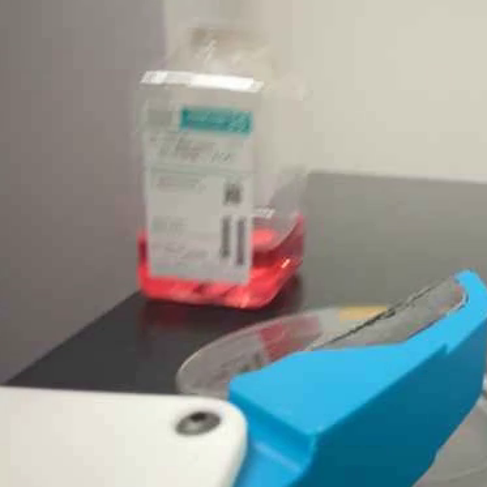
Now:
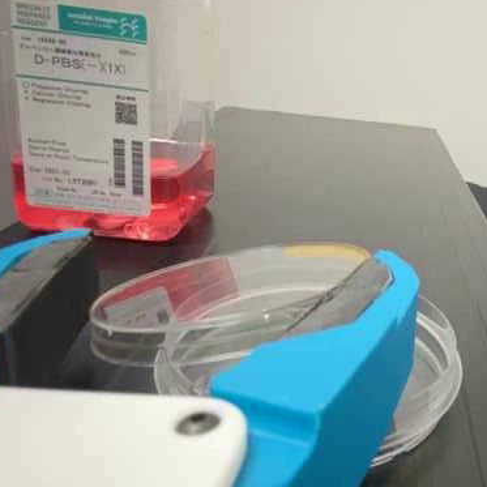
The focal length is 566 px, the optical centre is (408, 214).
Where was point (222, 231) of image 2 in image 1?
[311, 295]
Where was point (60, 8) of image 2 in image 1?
[181, 111]
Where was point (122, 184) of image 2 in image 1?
[227, 256]
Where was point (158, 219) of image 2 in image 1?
[256, 286]
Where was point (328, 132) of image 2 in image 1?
[406, 193]
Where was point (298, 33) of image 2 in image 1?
[378, 96]
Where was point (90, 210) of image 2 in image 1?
[200, 279]
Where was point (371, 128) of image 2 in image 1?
[447, 187]
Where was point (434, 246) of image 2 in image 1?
out of view
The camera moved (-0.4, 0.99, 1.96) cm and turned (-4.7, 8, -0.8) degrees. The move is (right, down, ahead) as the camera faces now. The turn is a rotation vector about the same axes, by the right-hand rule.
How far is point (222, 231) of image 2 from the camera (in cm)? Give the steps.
Same point in image 1: (311, 295)
Lens distortion: small
Corrected for the turn = (311, 295) rotated by (4.7, -8, 0.8) degrees = (227, 248)
Parallax in y = 248 - 231 = 17 px
Pixels from centre = 248 - 214 = 34 px
Depth = (focal length × move down - pixels from centre × move ahead) / parallax = (566 × 0.99 - 34 × 1.96) / 17 = (560.34 - 66.64) / 17 = 493.7 / 17 = 29.0 cm
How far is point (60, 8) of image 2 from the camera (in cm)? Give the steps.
Same point in image 1: (181, 111)
Lens distortion: too large to triangulate
Estimated depth ≈ 23.8 cm
